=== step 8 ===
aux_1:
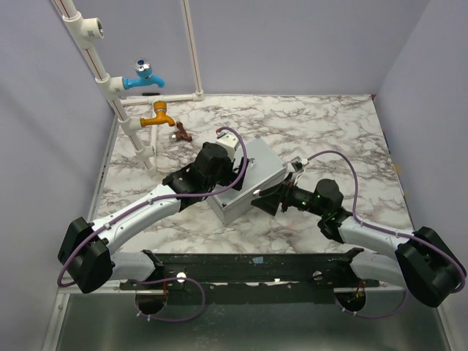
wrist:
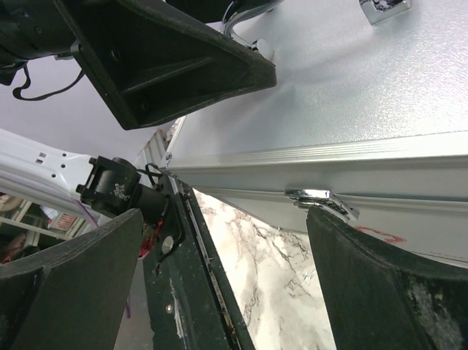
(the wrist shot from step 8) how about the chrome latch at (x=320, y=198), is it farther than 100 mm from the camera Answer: yes
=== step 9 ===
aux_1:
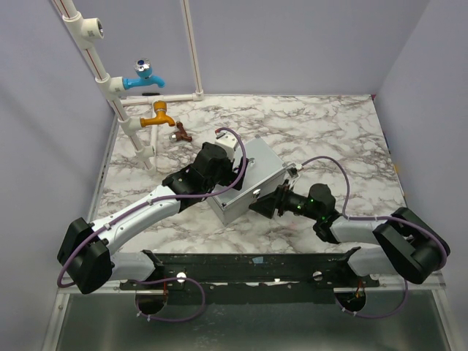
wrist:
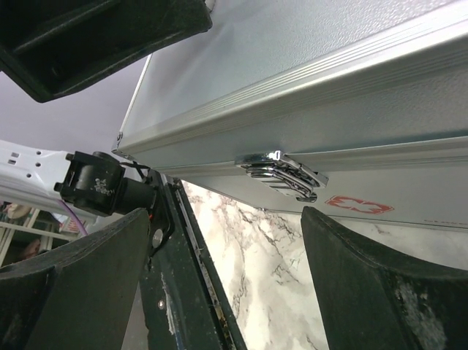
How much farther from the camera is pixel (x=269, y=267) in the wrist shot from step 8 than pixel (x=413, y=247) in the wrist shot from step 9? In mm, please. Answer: 128
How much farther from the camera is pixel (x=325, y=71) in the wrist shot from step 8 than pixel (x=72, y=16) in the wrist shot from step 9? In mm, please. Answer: 29
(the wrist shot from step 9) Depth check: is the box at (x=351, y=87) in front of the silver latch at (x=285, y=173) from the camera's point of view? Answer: yes
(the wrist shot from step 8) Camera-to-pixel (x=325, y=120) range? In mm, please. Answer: 126
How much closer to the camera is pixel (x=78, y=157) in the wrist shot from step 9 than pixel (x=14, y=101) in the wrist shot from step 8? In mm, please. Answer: 181
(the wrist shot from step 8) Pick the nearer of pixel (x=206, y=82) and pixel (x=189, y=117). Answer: pixel (x=206, y=82)
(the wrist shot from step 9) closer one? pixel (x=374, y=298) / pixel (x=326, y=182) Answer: pixel (x=374, y=298)
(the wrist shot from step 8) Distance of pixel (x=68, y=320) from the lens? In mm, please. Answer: 82
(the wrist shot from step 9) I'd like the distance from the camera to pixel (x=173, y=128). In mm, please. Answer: 131
